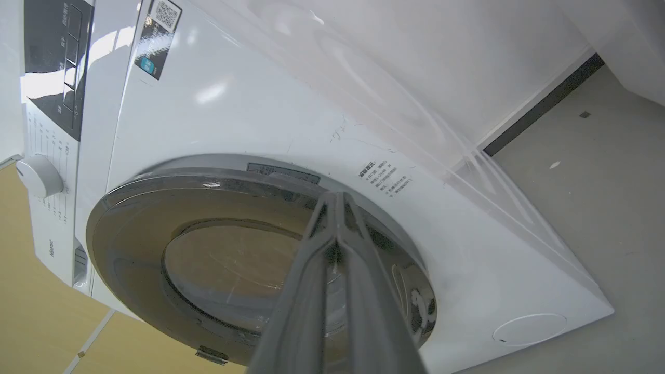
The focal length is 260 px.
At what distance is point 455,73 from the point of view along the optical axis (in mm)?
657

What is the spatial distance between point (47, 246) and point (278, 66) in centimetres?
53.9

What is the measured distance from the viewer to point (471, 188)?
302 mm

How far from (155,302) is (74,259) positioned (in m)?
0.163

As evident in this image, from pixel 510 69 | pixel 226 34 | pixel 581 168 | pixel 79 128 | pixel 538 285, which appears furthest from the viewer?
pixel 510 69

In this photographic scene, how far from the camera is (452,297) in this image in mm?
365

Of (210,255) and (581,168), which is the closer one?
(210,255)

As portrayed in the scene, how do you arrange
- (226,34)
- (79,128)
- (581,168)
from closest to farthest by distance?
(226,34), (79,128), (581,168)

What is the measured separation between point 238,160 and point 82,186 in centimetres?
23.9

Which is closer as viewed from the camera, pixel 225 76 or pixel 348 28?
pixel 225 76

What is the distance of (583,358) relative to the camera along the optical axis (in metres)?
0.384

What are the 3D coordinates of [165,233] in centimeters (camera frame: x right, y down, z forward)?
(-21.4, 6.4, 32.5)

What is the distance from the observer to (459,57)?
63.4 cm

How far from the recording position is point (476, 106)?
700 millimetres

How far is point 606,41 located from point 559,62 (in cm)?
23.8

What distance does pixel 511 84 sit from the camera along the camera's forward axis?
65.9 cm

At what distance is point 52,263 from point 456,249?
0.683 meters

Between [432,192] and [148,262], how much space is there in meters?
0.396

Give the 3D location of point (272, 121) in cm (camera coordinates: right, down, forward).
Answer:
(-5.4, -5.7, 23.1)

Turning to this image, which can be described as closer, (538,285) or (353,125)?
(353,125)

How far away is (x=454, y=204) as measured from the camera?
0.270 meters

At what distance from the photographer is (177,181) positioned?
0.235 metres

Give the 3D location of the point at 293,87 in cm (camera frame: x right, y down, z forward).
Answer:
(-3.2, -8.1, 21.2)
